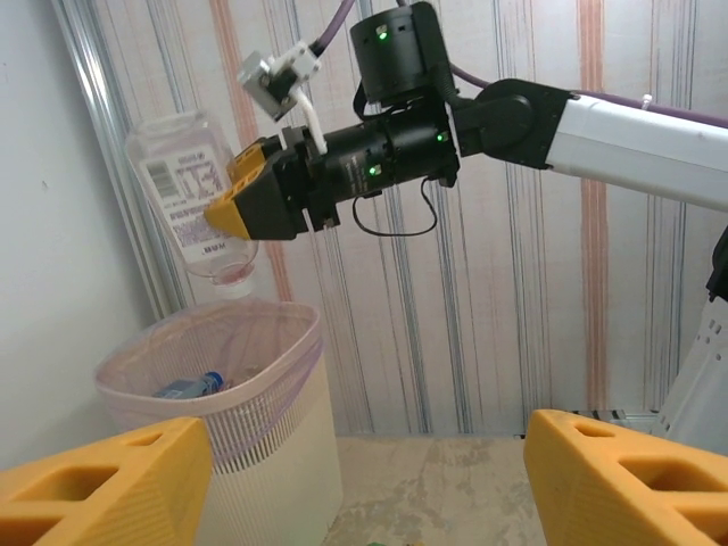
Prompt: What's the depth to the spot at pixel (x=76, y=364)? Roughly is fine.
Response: 751mm

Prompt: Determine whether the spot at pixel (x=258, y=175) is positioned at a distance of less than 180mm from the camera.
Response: no

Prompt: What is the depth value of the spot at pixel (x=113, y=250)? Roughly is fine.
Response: 842mm

